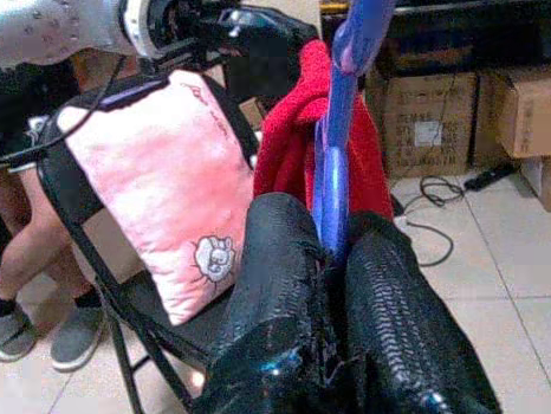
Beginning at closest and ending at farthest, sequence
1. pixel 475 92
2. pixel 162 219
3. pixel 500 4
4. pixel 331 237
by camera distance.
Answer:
pixel 331 237, pixel 162 219, pixel 500 4, pixel 475 92

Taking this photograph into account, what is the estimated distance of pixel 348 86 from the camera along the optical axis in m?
0.08

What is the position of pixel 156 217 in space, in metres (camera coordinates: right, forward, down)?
(-0.189, 0.763, 0.015)

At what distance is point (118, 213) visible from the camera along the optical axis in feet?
2.51

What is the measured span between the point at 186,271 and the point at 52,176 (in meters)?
0.25

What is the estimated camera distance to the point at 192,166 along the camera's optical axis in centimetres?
78.4

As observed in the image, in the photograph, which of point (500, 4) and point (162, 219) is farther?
point (500, 4)

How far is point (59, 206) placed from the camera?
73.5cm

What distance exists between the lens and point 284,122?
0.448 feet

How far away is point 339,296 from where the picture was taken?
7.8cm

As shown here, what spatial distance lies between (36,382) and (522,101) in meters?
1.37

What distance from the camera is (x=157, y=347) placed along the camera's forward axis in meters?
0.81

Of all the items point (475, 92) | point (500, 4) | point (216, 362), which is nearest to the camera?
point (216, 362)

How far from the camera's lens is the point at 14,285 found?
1.09m

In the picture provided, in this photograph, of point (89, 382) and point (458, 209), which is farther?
point (458, 209)

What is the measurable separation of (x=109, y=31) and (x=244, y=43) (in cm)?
11.1

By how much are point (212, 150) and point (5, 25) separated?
49.8 centimetres

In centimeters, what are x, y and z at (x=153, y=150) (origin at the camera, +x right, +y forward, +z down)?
(-19.4, 75.5, -9.0)

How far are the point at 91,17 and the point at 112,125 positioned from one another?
41.1cm

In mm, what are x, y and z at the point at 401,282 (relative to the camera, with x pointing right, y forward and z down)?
(18, 69, 11)

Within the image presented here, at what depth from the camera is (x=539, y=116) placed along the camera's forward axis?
1.20m

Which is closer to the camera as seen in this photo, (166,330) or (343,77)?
(343,77)

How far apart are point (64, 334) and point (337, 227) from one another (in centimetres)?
131.4
